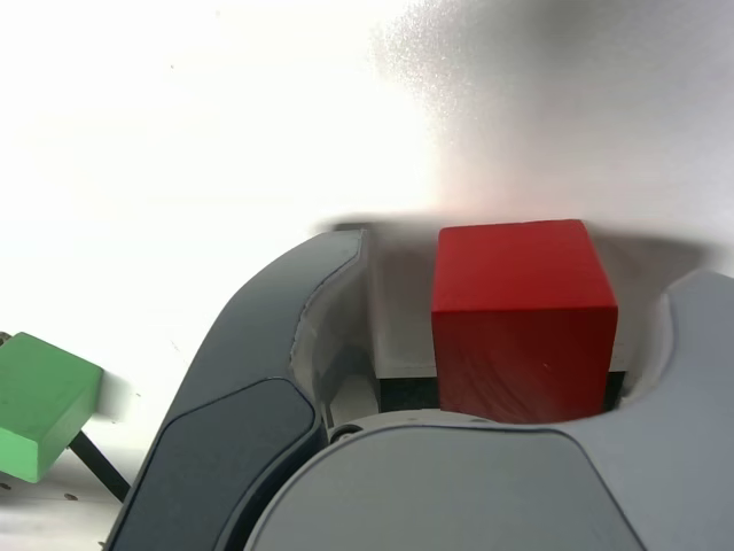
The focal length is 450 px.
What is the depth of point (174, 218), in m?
0.150
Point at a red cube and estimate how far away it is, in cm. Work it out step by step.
Location: (522, 310)
Edges: (431, 321), (616, 321)
Size in the image = 616 − 431 = 185 px
Actual size ≈ 3.9 cm
Distance = focal length × actual size / size in the image = 450 × 3.9 / 185 = 9.5 cm
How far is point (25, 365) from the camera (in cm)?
19.1
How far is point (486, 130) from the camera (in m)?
0.116
